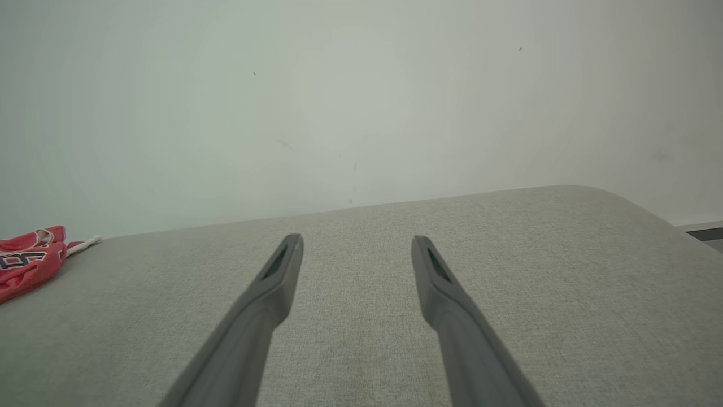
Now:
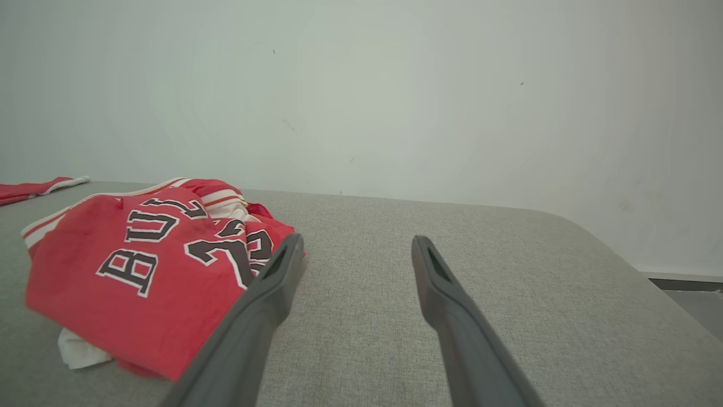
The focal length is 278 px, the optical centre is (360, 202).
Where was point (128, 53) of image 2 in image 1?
[116, 106]
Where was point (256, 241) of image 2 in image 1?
hidden
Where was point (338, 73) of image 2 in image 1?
[323, 81]
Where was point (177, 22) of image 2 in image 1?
[156, 65]
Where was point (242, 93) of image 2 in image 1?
[233, 121]
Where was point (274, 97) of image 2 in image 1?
[265, 119]
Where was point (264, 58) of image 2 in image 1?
[247, 82]
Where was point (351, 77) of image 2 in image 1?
[338, 82]
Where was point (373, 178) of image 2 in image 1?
[380, 180]
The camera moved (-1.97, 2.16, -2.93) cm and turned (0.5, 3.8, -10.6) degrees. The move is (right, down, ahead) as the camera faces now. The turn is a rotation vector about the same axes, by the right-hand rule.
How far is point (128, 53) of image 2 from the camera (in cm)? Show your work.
Match in image 1: (116, 106)
Lens distortion: too large to triangulate
Estimated depth ~ 64.4 cm
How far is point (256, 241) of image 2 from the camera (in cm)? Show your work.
Match in image 1: hidden, so can't triangulate
Estimated depth ~ 23.9 cm
